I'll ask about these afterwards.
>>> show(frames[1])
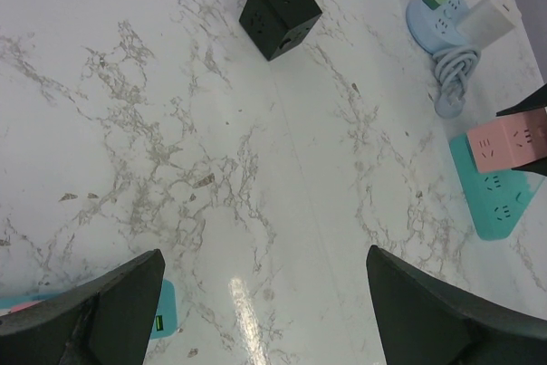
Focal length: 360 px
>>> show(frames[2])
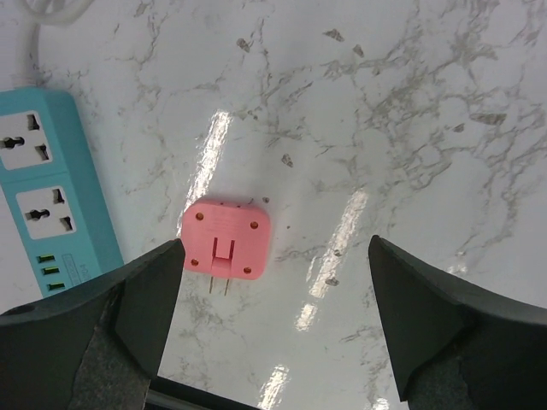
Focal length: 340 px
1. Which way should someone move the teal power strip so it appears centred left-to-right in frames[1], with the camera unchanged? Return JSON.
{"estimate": "left"}
